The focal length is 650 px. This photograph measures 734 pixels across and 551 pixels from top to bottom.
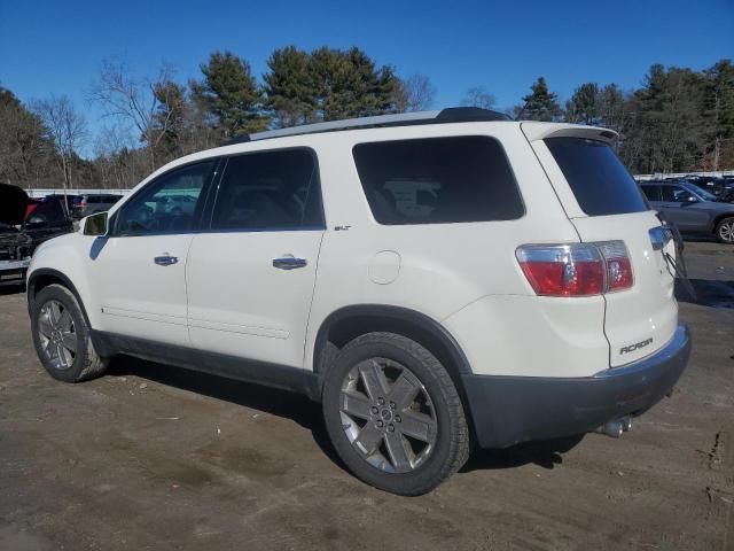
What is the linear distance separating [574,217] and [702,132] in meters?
73.7

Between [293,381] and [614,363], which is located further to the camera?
[293,381]

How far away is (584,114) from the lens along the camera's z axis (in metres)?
65.5

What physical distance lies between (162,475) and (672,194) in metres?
17.6

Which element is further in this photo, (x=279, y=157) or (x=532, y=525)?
(x=279, y=157)

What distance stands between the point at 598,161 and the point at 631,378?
1.21 meters

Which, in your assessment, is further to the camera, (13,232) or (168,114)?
(168,114)

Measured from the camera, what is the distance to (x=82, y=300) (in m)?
5.11

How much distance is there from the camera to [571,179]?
10.3ft

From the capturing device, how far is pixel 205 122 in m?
48.8

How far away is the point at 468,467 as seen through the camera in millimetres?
3752

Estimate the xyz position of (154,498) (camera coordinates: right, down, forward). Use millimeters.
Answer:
(-1121, 1175, 3412)

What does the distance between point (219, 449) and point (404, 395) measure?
56.8 inches

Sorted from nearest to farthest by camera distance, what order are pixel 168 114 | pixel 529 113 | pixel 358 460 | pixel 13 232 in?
pixel 358 460 < pixel 529 113 < pixel 13 232 < pixel 168 114

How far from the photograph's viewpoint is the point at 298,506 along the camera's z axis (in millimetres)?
3311

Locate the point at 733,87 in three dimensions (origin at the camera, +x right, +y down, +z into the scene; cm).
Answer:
(3929, -2010, 6944)

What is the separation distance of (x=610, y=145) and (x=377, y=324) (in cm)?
179

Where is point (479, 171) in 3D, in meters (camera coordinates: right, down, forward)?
(0.56, -0.51, 3.20)

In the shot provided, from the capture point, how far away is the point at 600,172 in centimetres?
345

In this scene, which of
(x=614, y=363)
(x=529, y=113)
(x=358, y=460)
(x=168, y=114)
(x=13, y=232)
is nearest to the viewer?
(x=614, y=363)

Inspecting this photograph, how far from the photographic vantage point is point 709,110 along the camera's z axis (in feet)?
225

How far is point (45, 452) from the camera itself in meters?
4.03

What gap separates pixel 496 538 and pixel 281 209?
217cm
